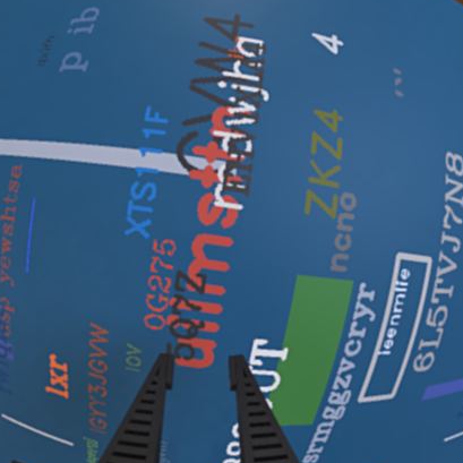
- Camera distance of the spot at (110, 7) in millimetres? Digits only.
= 151
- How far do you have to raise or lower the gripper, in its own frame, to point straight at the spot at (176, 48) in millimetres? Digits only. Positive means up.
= +126
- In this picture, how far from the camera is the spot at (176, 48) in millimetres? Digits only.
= 151
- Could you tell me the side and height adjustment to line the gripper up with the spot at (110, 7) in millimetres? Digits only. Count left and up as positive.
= [+65, +164]
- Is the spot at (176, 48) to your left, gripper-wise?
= Yes
